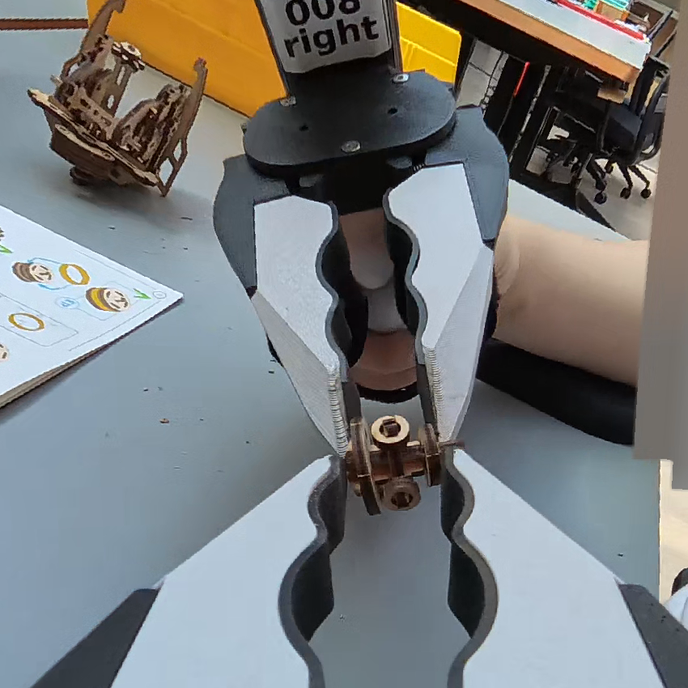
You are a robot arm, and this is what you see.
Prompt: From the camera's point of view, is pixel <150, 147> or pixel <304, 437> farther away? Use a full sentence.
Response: Of pixel <304, 437> and pixel <150, 147>, the camera is farther from pixel <150, 147>.

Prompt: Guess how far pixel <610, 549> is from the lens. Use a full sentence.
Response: The distance from the camera to pixel <610, 549> comes out to 288 millimetres.

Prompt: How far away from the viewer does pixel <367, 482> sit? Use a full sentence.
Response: The distance from the camera to pixel <367, 482> comes out to 146 millimetres.

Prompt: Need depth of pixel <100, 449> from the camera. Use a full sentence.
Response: The depth at pixel <100, 449> is 252 millimetres.

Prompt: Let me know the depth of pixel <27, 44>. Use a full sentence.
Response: Pixel <27, 44> sits 615 millimetres from the camera.

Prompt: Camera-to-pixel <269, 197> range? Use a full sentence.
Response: From the lens, pixel <269, 197> is about 231 millimetres away.

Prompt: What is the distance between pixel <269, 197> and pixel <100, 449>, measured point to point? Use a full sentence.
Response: As the crow flies, pixel <269, 197> to pixel <100, 449> is 111 millimetres.

